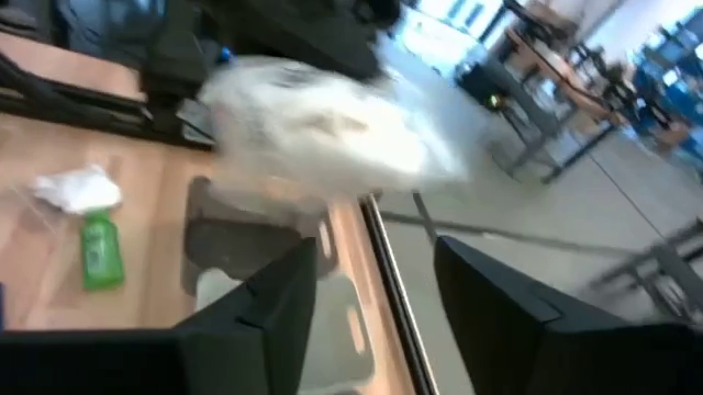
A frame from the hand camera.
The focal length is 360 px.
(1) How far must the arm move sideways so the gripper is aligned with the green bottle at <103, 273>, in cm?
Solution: left by 28.1 cm
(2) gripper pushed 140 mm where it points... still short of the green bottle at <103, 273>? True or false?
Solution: true
